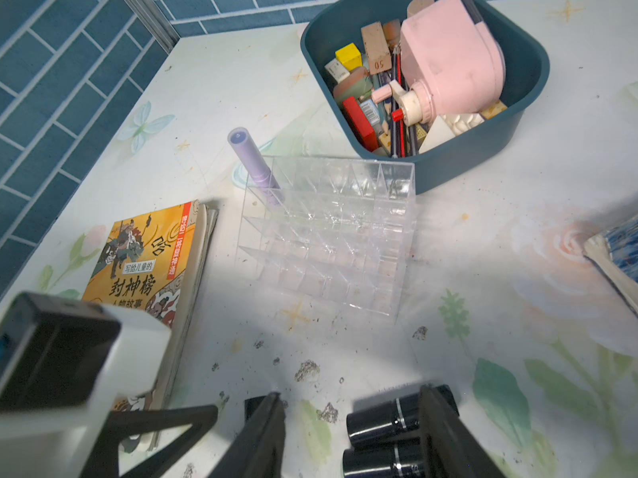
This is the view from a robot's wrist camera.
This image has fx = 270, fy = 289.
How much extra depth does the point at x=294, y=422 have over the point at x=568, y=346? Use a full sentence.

The range offset of the point at x=294, y=422 beyond the point at x=568, y=346 is 5 centimetres.

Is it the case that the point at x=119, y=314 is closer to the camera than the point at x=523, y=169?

yes

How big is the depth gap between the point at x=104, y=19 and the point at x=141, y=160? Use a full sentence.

Measured from the camera, the point at x=104, y=19 sits behind the point at x=141, y=160 by 9 centimetres.

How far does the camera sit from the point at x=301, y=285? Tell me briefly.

The point at x=301, y=285 is at a depth of 27 centimetres.

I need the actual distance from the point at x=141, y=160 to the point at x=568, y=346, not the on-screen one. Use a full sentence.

The distance of the point at x=141, y=160 from the point at x=568, y=346 is about 57 centimetres.

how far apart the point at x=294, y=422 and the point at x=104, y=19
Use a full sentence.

From the point at x=294, y=422 to the point at x=104, y=19 it is 71 centimetres.

